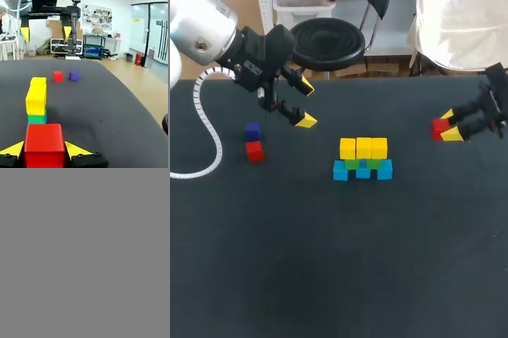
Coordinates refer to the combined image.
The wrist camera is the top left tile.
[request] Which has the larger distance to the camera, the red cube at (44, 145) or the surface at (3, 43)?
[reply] The surface at (3, 43).
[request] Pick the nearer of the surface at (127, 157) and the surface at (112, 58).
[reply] The surface at (127, 157).
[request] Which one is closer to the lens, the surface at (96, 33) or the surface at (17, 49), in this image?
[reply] The surface at (17, 49).
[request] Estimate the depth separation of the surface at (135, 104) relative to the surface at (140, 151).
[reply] 17.6 cm.
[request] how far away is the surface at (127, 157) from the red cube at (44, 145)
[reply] 20.4 cm.
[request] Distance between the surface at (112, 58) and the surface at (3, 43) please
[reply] 352.3 cm.
